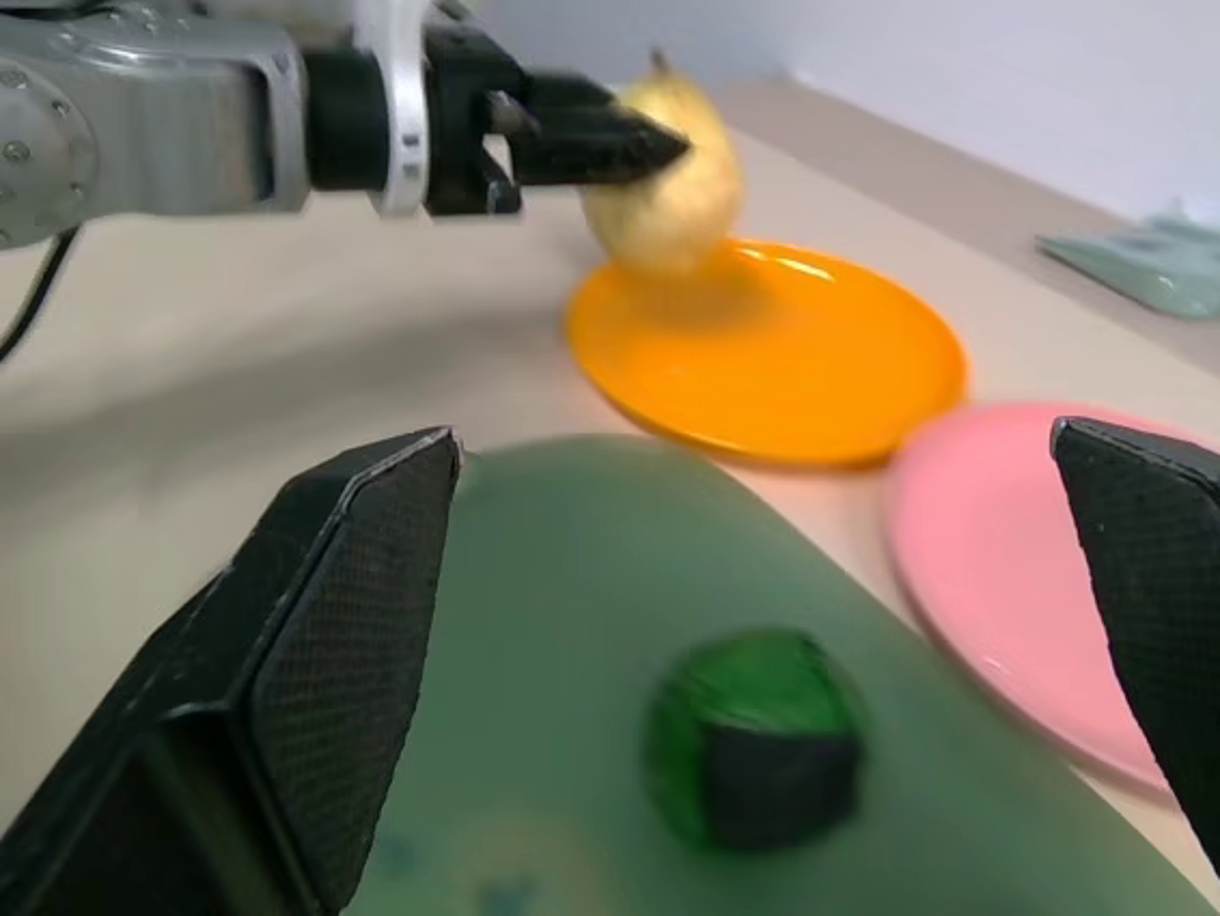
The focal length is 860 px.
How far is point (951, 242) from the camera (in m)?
0.594
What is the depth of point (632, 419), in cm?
37.9
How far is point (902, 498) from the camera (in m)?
0.336
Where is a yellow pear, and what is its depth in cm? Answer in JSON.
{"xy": [662, 225], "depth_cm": 37.4}
